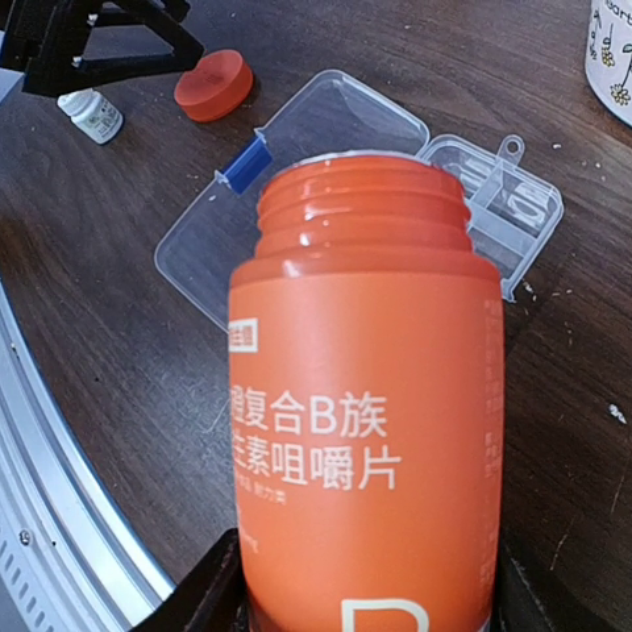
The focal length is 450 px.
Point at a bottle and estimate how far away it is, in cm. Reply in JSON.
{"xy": [369, 332], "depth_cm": 6.0}
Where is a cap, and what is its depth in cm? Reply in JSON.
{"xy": [211, 91], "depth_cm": 24.1}
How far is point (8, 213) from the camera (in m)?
0.307
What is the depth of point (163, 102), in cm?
28.2
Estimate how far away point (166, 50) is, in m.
0.312
